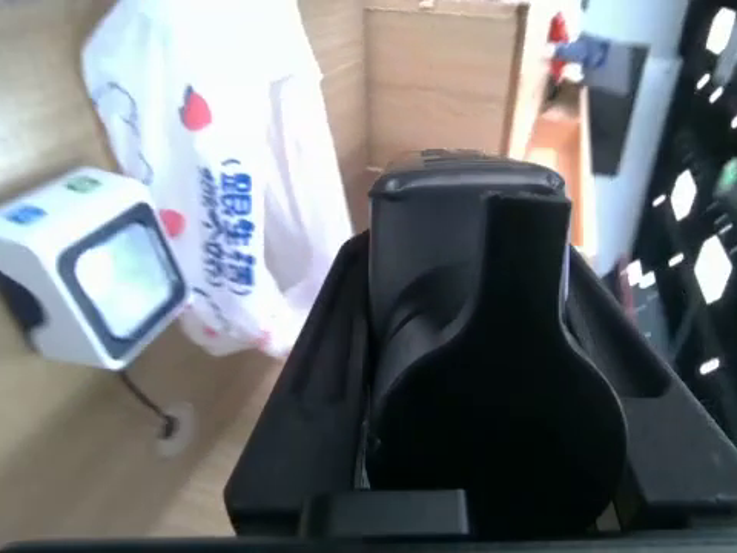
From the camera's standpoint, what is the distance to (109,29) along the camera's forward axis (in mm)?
355

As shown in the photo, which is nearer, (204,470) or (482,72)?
(204,470)

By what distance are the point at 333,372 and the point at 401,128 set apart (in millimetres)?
835

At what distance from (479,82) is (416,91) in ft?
0.35

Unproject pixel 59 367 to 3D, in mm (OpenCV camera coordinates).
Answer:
(-227, 68, 388)

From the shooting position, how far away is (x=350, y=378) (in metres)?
0.09

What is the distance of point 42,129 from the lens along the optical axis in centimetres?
33.4

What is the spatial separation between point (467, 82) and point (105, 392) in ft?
2.20

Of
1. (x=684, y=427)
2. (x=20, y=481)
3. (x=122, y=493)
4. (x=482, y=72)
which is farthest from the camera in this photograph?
(x=482, y=72)

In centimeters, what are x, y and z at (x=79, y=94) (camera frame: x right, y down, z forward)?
(-19.4, -12.3, 35.2)

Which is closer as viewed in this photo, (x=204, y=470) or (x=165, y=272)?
(x=165, y=272)

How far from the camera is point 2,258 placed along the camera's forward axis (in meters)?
0.31

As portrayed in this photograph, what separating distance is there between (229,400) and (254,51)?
0.41 metres

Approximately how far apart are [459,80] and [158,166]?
566 mm

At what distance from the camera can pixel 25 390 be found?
0.36 metres

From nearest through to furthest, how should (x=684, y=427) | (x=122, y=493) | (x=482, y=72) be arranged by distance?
(x=684, y=427) → (x=122, y=493) → (x=482, y=72)

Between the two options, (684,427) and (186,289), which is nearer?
(684,427)

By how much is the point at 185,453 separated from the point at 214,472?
0.137 feet

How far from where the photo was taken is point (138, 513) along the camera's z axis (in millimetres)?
508

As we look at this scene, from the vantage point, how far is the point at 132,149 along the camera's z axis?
1.284ft

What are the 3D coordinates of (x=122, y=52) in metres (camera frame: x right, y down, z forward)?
(-0.169, -0.155, 0.359)

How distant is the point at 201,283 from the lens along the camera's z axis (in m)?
0.45

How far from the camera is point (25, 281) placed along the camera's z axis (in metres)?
0.32
